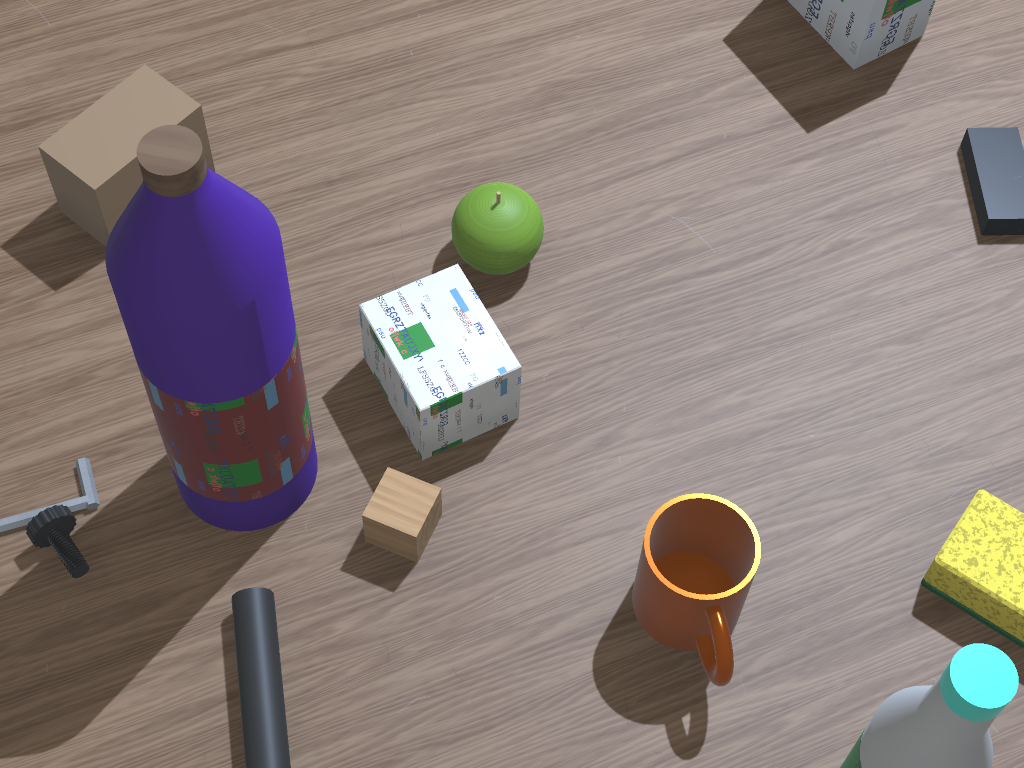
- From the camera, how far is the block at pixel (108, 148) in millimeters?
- 1048 millimeters
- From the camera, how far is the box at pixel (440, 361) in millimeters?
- 979 millimeters
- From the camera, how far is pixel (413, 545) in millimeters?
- 960 millimeters
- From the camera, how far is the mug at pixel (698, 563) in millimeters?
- 979 millimeters
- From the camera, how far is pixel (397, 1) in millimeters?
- 1216 millimeters
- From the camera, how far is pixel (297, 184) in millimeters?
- 1125 millimeters
